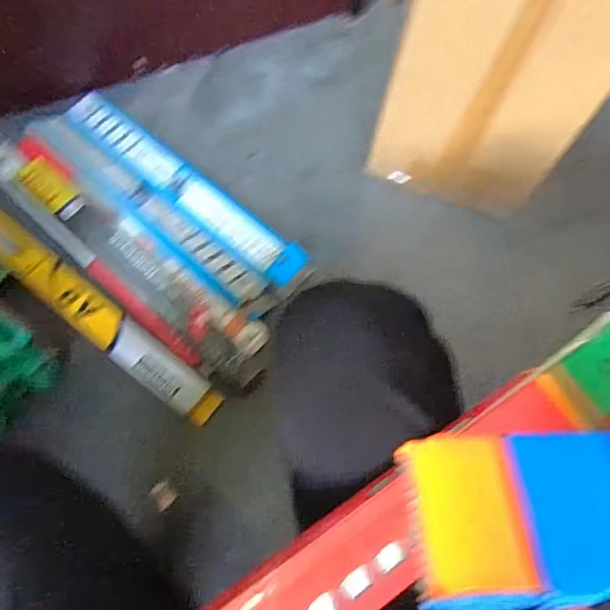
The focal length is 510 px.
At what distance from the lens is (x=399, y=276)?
875 mm

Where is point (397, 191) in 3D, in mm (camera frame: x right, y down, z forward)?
(170, -208, 927)

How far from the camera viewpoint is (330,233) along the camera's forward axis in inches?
35.39

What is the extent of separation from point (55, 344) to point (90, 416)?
0.412ft

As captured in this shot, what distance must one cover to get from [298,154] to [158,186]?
10.20 inches

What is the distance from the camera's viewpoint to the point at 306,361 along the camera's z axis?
0.419 m

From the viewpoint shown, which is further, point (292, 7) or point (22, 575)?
point (292, 7)

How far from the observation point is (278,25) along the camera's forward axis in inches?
43.05

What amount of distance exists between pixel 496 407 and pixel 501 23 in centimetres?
46.5

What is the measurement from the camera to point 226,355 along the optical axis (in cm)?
77.0

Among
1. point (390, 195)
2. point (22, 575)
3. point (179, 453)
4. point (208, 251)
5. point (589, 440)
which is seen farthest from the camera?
point (390, 195)

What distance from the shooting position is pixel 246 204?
87.7 centimetres

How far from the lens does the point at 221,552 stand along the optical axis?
71.2cm

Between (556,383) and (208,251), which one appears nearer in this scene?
(556,383)

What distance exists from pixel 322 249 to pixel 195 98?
39.9 centimetres

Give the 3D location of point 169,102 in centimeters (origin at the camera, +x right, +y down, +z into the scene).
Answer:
(-25.9, -38.8, 96.9)

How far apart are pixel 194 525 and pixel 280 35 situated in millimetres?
941

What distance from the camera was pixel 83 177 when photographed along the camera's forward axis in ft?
2.906

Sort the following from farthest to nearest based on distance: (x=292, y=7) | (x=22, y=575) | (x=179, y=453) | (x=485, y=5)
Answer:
1. (x=292, y=7)
2. (x=179, y=453)
3. (x=485, y=5)
4. (x=22, y=575)

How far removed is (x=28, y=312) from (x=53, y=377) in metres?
0.111

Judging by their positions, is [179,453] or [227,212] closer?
[179,453]

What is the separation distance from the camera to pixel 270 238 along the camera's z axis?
0.854 meters

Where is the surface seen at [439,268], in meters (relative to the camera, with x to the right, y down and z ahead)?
(0.231, -0.062, 0.874)
